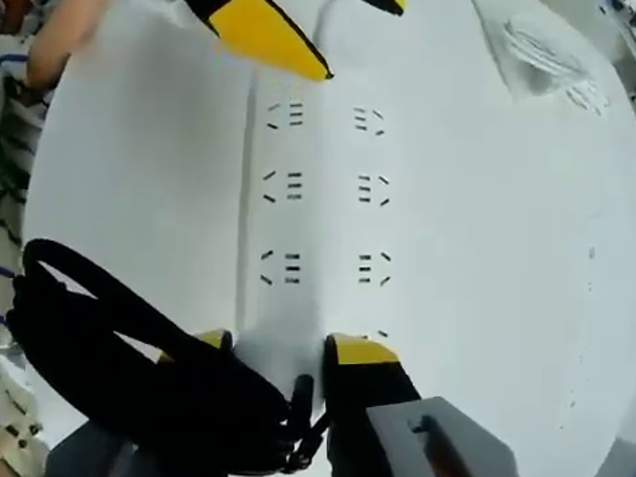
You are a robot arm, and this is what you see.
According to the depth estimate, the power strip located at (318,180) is 16 centimeters from the camera.
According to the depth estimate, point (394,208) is 17 centimeters from the camera.
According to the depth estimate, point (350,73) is 17 centimeters from the camera.
